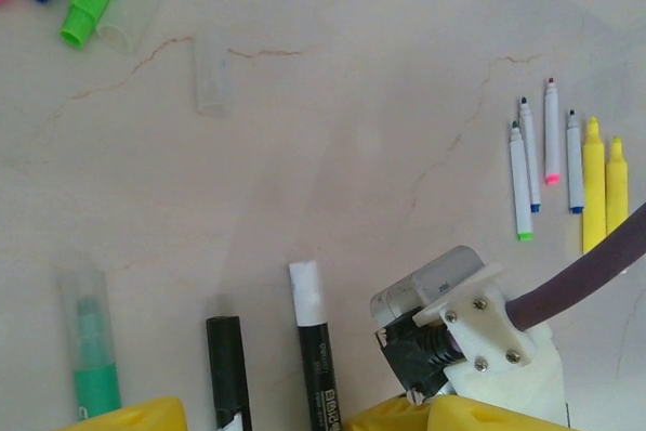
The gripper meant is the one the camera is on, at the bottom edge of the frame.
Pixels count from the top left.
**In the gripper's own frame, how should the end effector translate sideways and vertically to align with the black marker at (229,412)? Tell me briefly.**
Move the gripper 0.032m left and 0.064m down.

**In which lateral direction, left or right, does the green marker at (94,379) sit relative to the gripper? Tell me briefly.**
Left, as far as I can tell.

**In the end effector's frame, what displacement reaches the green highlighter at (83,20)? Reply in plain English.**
0.087m left, 0.085m up and 0.118m forward to reach the green highlighter at (83,20).

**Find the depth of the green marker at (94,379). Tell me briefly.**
The camera is 0.158m from the green marker at (94,379).

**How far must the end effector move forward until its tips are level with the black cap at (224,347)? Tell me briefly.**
I'd say 0.079m.

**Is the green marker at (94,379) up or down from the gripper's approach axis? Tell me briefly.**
Move down.

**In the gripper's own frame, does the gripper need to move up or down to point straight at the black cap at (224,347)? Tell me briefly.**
It's down in the gripper's frame.

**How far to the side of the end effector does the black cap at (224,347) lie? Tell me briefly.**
Something like 0.035m left.

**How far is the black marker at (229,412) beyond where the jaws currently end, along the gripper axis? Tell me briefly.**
0.064m ahead.

